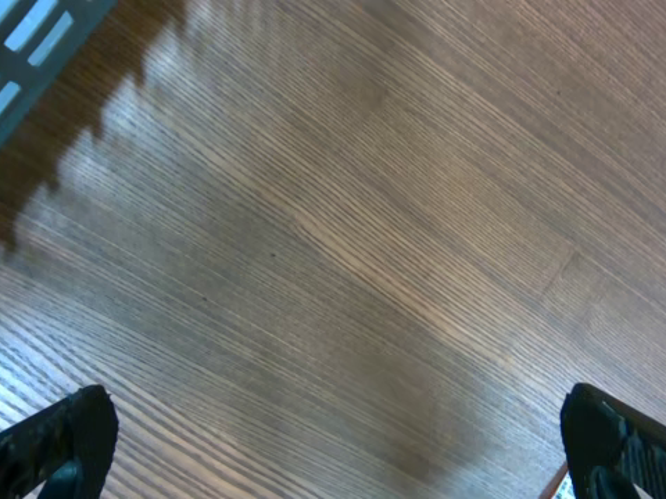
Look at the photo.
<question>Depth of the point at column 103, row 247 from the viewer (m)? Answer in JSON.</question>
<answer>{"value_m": 0.246}</answer>
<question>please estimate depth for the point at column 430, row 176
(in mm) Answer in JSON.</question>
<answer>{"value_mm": 277}</answer>
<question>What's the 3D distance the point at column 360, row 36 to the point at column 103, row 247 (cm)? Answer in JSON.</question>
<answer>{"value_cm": 18.9}</answer>
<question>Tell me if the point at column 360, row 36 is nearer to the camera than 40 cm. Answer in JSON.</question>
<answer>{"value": true}</answer>
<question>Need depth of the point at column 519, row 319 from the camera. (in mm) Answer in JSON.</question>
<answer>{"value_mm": 292}</answer>
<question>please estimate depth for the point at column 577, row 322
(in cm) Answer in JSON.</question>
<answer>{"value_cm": 30.0}</answer>
